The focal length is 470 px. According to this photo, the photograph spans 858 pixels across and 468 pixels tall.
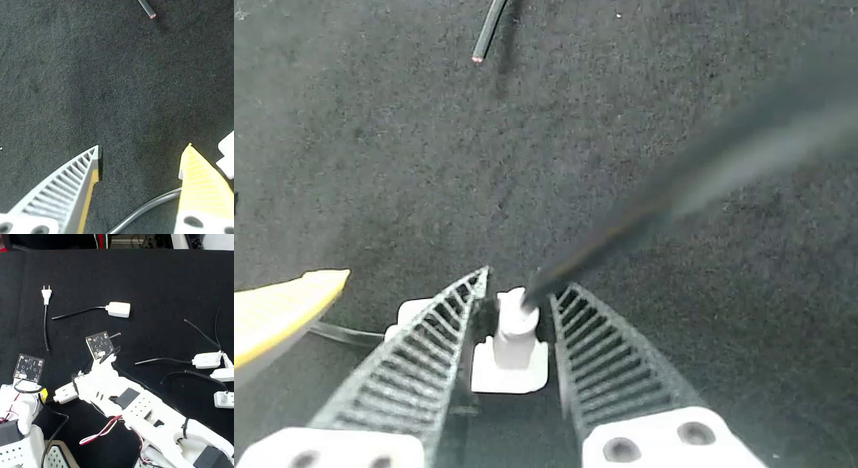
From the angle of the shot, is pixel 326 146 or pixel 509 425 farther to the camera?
pixel 326 146

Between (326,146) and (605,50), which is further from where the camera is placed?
(326,146)

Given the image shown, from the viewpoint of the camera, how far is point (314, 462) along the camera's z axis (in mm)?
74

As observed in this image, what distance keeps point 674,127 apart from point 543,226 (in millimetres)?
57

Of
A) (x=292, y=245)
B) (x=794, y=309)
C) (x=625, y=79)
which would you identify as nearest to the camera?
(x=794, y=309)

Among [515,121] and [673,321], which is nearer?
[673,321]

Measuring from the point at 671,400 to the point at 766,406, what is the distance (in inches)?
2.51

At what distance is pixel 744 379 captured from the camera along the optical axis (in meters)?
0.136

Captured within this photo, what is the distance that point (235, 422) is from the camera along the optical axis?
0.191m

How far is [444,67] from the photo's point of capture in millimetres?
196

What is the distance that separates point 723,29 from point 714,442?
0.462ft

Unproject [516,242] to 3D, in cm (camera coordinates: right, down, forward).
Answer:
(-1.0, 0.3, 17.0)

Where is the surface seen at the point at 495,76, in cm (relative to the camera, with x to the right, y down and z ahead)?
(-2.0, -6.2, 18.8)

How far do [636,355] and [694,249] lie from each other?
6.3 centimetres

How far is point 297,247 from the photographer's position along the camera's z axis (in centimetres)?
19.9

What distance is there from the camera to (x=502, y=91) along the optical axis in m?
0.185

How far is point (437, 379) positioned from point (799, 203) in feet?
0.382

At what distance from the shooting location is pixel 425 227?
18.3 centimetres

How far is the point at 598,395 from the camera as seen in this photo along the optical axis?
0.090m

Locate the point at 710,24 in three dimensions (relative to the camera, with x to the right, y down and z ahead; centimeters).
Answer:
(5.8, -7.4, 16.4)

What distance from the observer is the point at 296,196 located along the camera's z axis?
0.673 feet

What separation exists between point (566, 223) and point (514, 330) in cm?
5.5

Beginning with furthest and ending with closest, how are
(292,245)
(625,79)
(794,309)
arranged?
1. (292,245)
2. (625,79)
3. (794,309)
